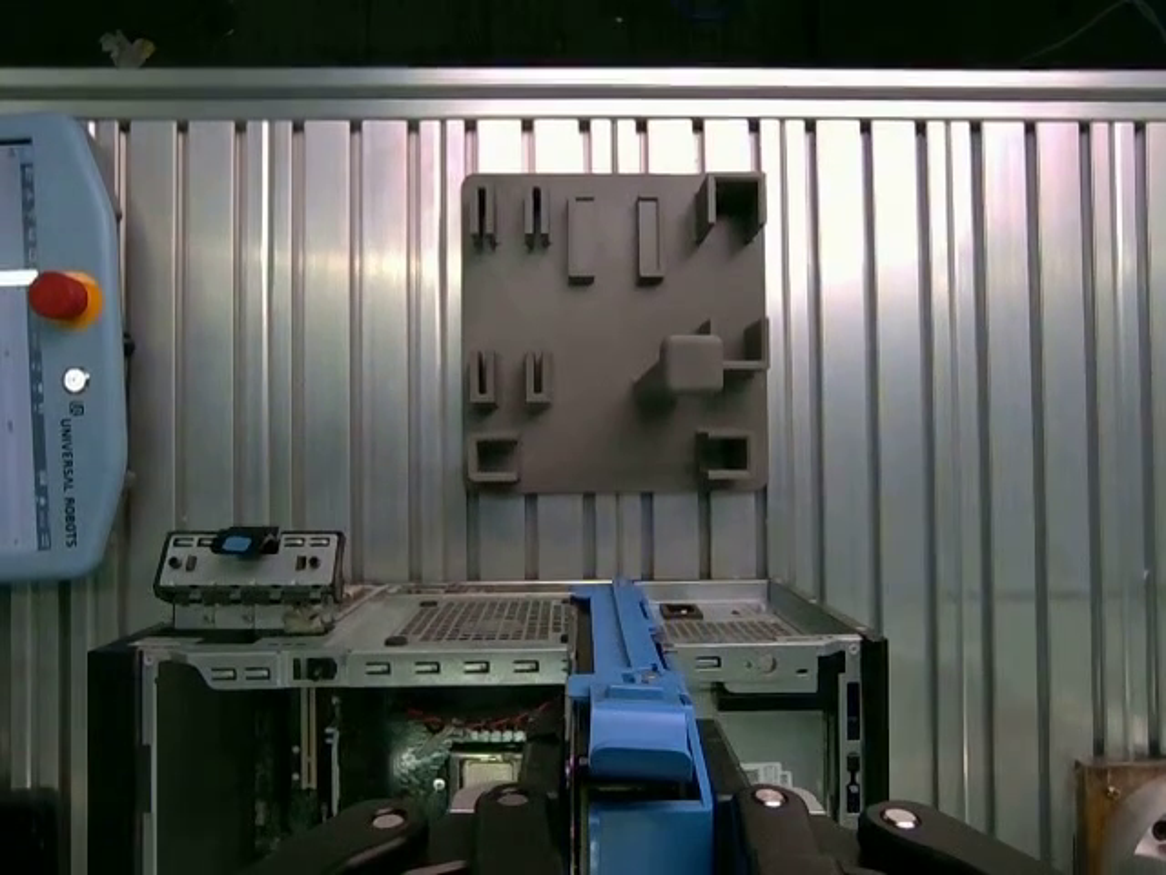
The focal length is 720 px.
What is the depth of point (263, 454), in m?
0.489
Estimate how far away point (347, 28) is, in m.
1.315
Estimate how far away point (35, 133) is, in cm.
44.9
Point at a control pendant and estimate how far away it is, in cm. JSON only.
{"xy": [55, 349], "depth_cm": 44.3}
